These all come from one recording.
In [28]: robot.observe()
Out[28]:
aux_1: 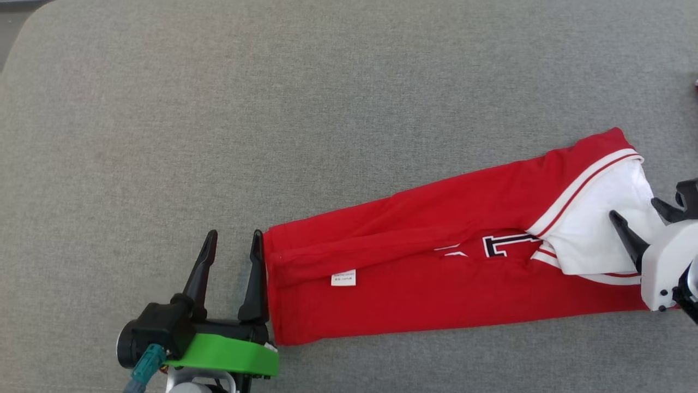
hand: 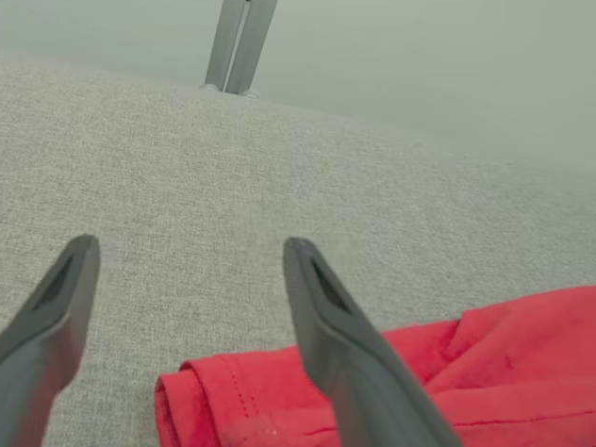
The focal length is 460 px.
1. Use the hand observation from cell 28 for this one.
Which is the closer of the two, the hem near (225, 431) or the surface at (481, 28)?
the hem near (225, 431)
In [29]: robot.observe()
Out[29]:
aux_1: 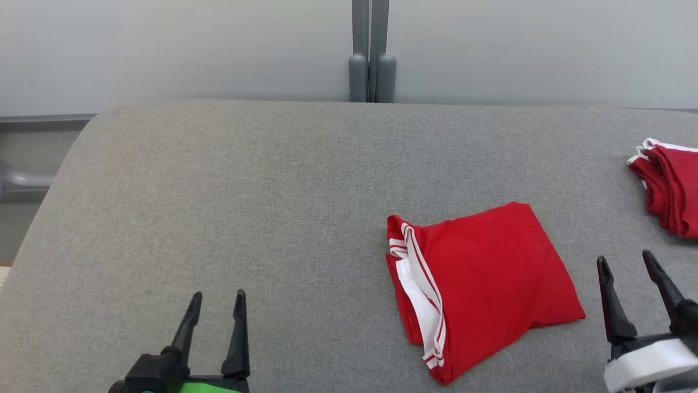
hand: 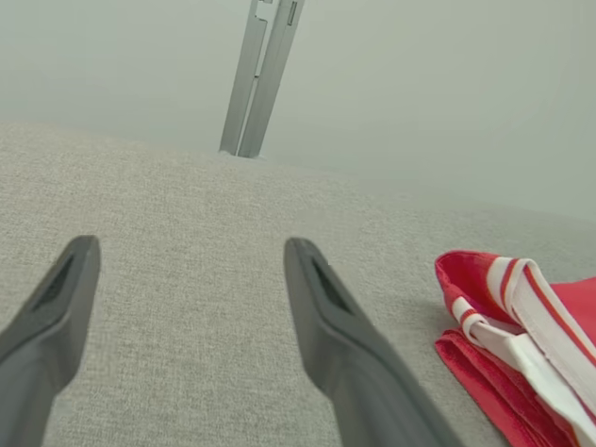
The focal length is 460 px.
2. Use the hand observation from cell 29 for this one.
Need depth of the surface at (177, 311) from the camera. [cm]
25.9 cm
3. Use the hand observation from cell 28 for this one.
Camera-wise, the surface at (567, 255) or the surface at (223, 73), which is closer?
the surface at (567, 255)
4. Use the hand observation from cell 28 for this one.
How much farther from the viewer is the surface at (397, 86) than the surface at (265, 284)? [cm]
56.6 cm
